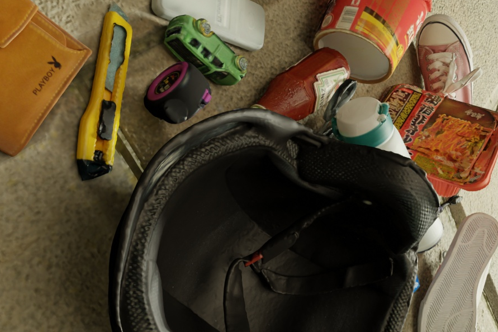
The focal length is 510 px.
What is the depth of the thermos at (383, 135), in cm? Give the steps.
Edge pixels: (346, 102), (441, 237)
Real span across the view ≈ 20.6 cm
Span in pixels = √((441 − 346)² + (237 − 102)²) = 165 px
Distance from the camera = focal length × real span / span in pixels = 510 × 20.6 / 165 = 63.7 cm
